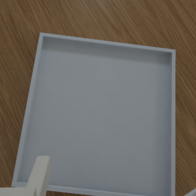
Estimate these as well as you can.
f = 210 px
What depth would a depth sensor at the camera report for the tray seen at (x=101, y=117)? A rough figure will do. Don't use digits.
Twenty-three centimetres.

Work out how far the spot at pixel (x=8, y=124) is from the camera's viewpoint. A rough figure will do. Don't use digits.
Twenty-two centimetres.

how far is it the tray seen at (x=101, y=117) to the spot at pixel (x=36, y=144)
A rough figure will do. Don't use digits.
Seven centimetres.

